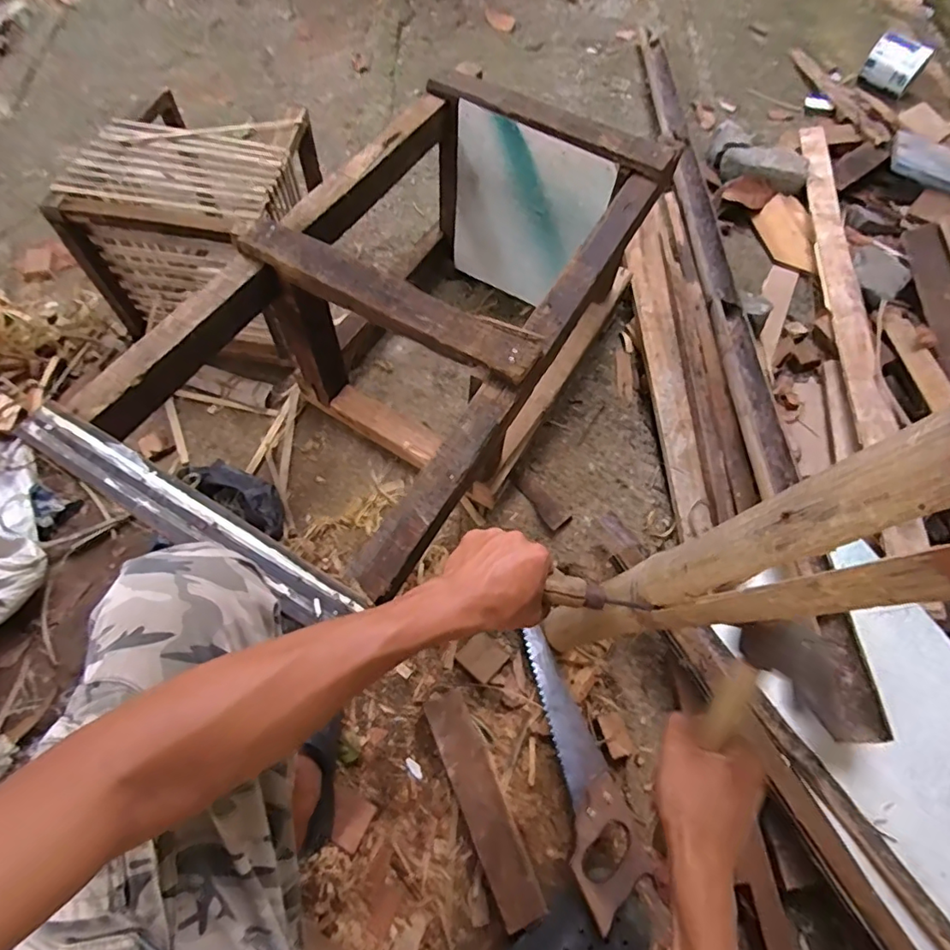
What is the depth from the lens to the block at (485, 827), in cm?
73.6
